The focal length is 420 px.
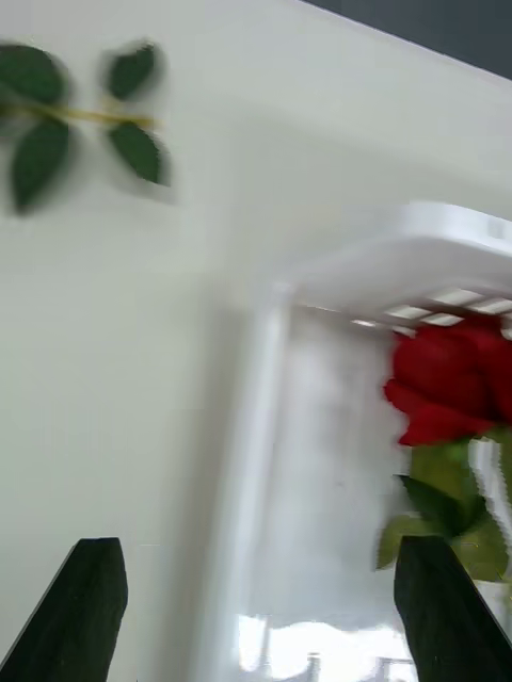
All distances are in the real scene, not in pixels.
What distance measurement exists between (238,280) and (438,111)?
0.197 metres

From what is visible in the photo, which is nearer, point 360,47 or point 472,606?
point 472,606

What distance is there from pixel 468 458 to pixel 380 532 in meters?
0.076

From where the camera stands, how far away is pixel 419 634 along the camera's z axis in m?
0.098

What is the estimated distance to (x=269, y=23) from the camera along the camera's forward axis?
272 millimetres

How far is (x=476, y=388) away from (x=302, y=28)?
25.7 centimetres

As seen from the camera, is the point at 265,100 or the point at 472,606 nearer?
the point at 472,606

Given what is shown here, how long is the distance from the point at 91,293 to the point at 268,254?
109 millimetres

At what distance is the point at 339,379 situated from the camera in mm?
264

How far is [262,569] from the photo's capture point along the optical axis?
0.811 ft

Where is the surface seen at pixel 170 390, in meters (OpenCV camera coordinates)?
(-0.047, 0.028, 0.247)

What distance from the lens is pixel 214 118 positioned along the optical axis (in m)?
0.261

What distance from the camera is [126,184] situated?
0.807 feet

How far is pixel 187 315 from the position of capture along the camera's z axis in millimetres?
251

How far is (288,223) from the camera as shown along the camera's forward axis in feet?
0.882

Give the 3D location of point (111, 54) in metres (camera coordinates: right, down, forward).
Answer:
(-0.083, -0.172, 0.248)

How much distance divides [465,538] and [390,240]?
0.567ft

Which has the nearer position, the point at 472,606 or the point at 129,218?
the point at 472,606

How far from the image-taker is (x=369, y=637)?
0.261 metres

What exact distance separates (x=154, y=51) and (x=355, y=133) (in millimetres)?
138

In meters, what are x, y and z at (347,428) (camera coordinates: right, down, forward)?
(0.061, 0.055, 0.264)
